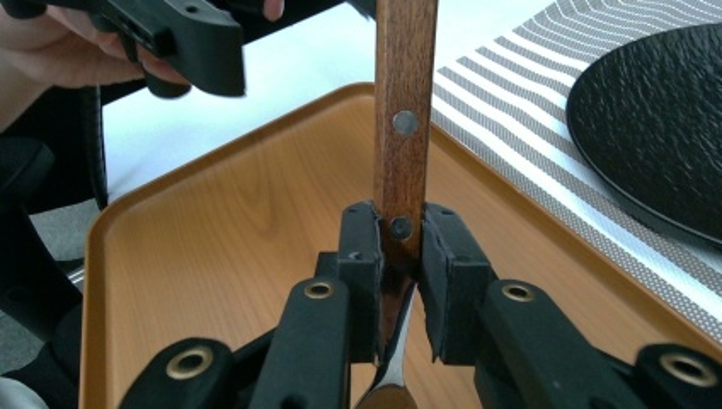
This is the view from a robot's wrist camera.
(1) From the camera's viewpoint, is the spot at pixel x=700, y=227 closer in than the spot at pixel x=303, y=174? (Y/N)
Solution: Y
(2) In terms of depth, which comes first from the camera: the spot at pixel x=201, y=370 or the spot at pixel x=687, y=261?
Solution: spot at pixel x=201, y=370
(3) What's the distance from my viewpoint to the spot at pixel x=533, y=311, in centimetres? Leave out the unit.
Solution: 6
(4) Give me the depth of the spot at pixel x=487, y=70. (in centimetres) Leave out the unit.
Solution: 33
